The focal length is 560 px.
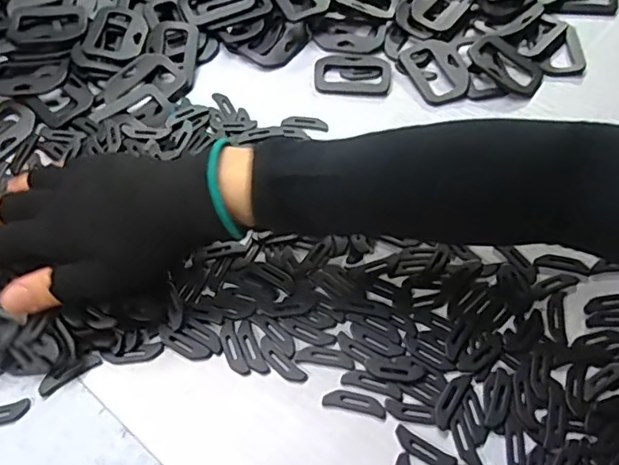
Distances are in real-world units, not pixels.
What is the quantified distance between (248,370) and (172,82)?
24.6 centimetres

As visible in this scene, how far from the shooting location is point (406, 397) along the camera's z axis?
31.7 cm

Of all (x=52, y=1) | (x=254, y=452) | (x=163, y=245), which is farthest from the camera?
(x=52, y=1)

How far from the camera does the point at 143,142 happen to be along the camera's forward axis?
40.6 cm

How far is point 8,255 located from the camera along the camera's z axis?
0.322 metres

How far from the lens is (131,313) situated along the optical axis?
0.330 meters

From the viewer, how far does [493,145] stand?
30.3 cm

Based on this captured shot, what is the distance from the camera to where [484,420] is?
1.006 feet

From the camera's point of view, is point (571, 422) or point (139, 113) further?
point (139, 113)

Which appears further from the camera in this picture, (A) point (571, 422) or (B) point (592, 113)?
(B) point (592, 113)

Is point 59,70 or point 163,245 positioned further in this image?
point 59,70

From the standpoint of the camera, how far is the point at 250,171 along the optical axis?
0.293m

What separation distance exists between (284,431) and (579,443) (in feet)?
0.531

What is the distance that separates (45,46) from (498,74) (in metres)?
0.362

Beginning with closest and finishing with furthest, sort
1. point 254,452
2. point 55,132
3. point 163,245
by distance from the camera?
point 254,452 → point 163,245 → point 55,132

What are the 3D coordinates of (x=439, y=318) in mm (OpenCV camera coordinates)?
(80, 53, 343)

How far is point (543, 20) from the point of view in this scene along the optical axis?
49.6cm

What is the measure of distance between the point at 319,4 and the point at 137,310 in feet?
0.988

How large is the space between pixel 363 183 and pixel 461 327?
11.0 cm

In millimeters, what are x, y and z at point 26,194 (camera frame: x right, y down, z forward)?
(-173, -23, 346)

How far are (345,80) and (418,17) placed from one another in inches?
3.56

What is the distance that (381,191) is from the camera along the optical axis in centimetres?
30.3

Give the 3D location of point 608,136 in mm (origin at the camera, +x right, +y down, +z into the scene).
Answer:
(158, -51, 296)
